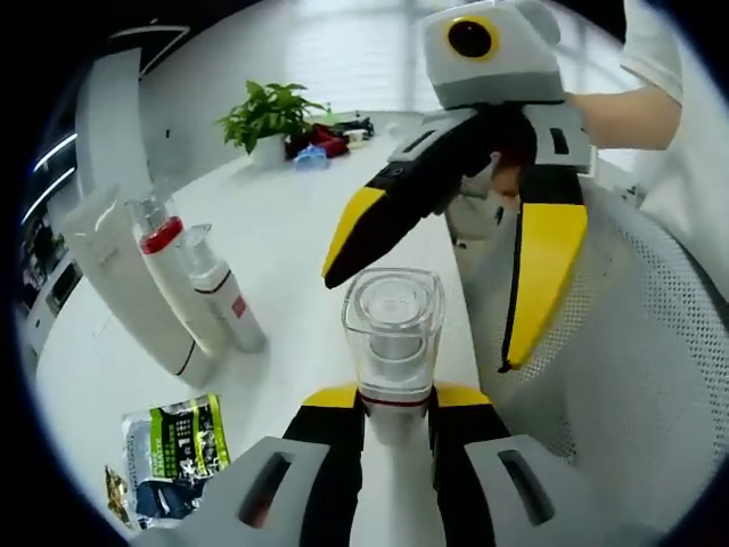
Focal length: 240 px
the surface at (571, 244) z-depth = 5.8 cm.
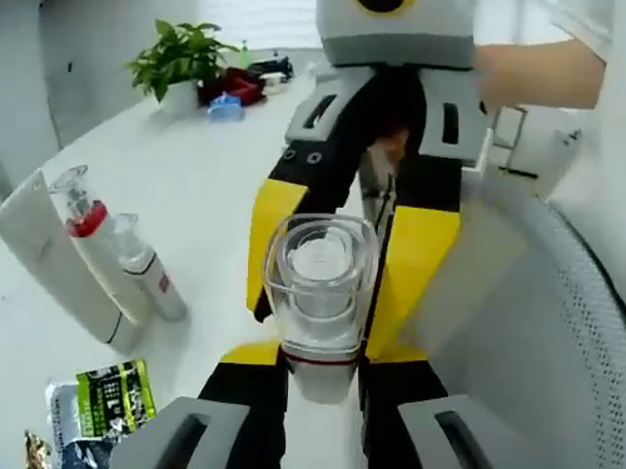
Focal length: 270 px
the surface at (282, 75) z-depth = 98.6 cm.
